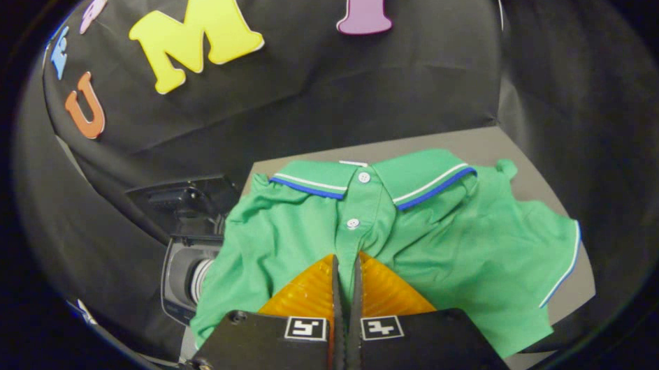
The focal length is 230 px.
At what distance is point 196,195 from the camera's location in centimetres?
38.3

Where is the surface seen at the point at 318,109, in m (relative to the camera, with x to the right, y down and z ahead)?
(-0.034, -0.240, 0.598)

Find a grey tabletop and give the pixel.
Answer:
(490, 150)

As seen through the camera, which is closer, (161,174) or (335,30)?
(335,30)

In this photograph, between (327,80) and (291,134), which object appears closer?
(327,80)

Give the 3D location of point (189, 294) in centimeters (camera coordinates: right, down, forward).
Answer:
(-41.8, 37.9, 48.1)

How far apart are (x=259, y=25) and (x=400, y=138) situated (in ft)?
1.84

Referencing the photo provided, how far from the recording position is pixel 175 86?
473 mm

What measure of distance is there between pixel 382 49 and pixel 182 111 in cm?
61.1

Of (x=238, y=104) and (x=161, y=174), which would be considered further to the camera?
(x=161, y=174)

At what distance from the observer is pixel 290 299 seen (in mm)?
92

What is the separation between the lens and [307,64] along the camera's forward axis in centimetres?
48.7

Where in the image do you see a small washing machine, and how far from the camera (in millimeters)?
(182, 271), 501 millimeters

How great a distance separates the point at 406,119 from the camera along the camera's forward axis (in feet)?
2.03

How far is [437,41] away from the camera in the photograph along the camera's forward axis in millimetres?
404

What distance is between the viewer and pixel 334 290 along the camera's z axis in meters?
0.10

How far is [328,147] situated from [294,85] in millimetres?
253

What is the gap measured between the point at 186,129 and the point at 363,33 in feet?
2.01

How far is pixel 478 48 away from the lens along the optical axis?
38.3 cm

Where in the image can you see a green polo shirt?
(455, 248)
